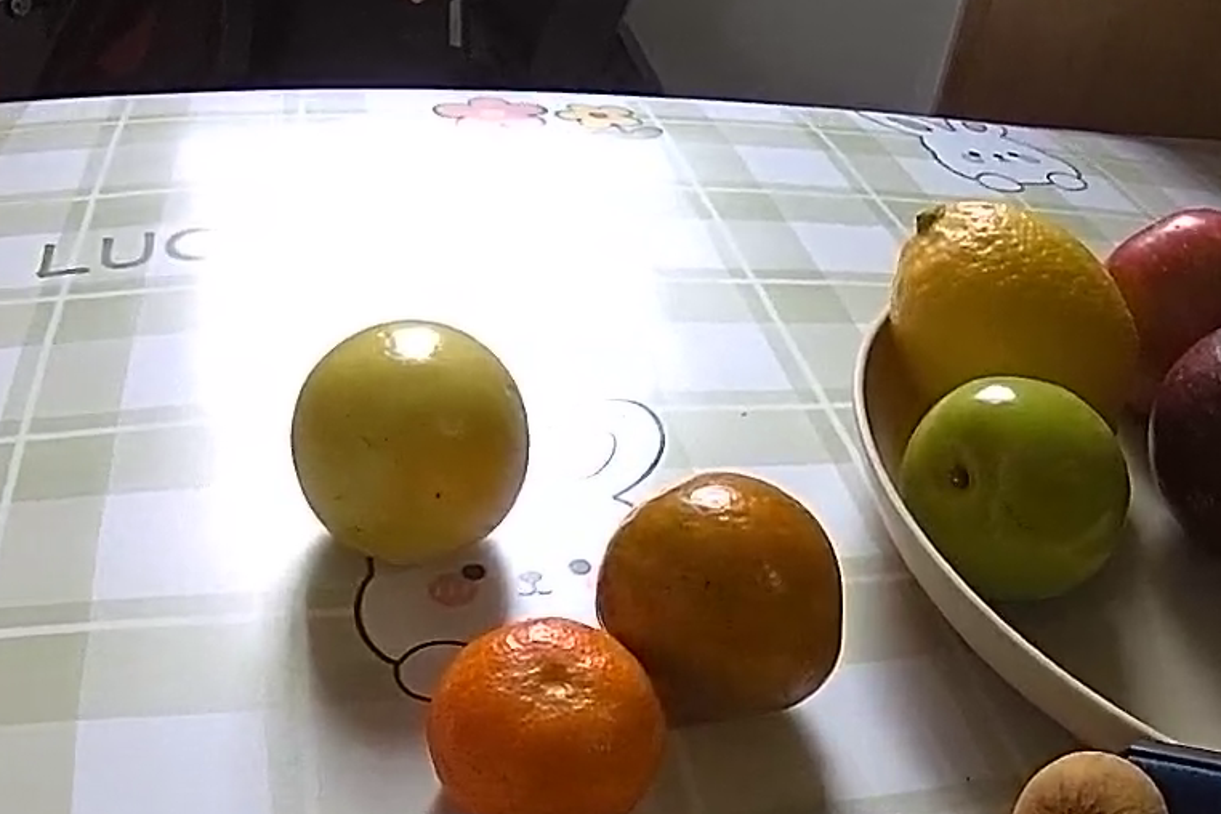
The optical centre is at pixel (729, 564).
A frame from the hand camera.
Estimate the camera-relative 3D coordinates of the tangerine. Units: centimeters. Axes: x right, y down, z forward. (-2.1, 2.3, 17.5)
